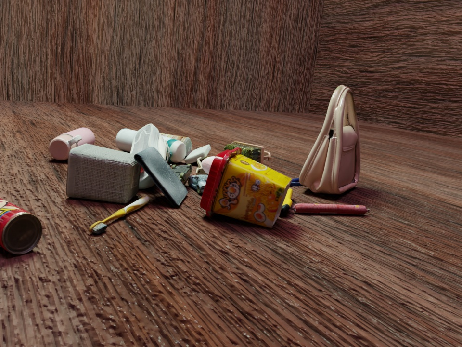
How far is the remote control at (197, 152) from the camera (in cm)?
122.8
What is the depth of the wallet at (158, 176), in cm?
82.5
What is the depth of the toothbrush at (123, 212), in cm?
71.2
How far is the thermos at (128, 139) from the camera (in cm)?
122.3
